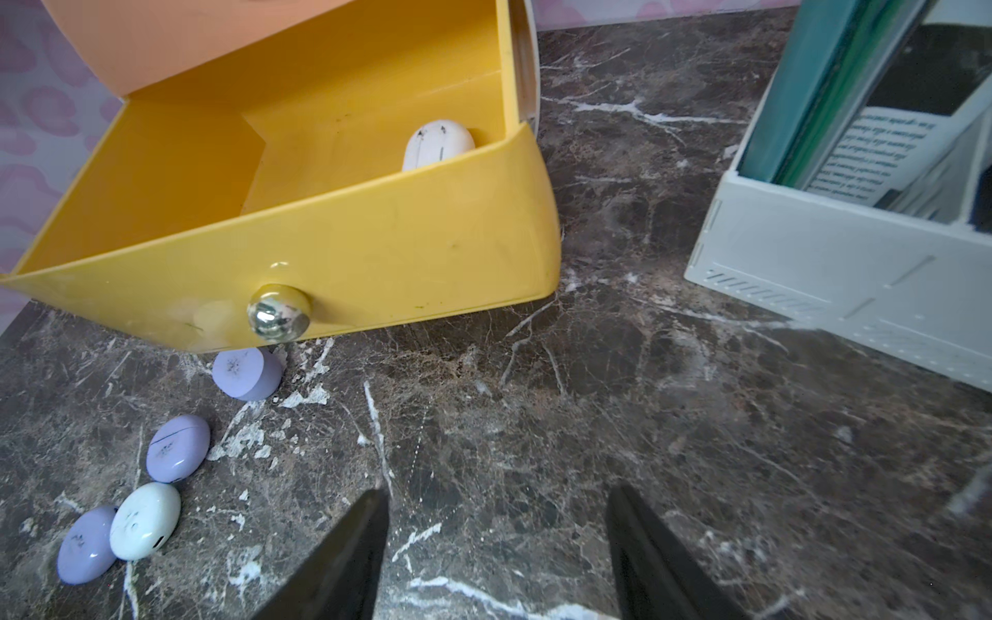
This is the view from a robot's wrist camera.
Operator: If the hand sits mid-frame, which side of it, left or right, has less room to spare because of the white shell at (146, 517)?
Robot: left
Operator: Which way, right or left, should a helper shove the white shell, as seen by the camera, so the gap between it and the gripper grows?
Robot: left
